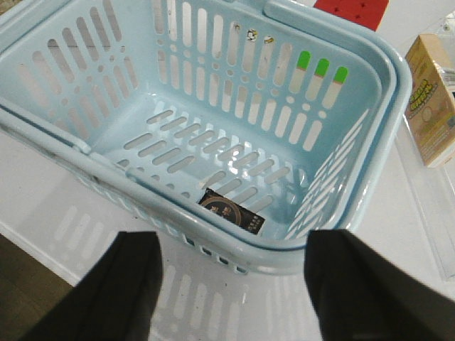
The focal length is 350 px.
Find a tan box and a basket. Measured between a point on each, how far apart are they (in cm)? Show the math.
Tan box: pixel (430, 111), depth: about 43.6 cm
Basket: pixel (266, 103), depth: about 40.2 cm
Gap across the image: about 20.6 cm
Depth gap = 43.6 - 40.2 = 3.4 cm
Total distance = sqrt(gap across the image^2 + depth gap^2) = sqrt(20.6^2 + 3.4^2) = 20.9 cm
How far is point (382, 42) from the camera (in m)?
0.29
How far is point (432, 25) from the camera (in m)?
0.47
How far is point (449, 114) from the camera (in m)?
0.40
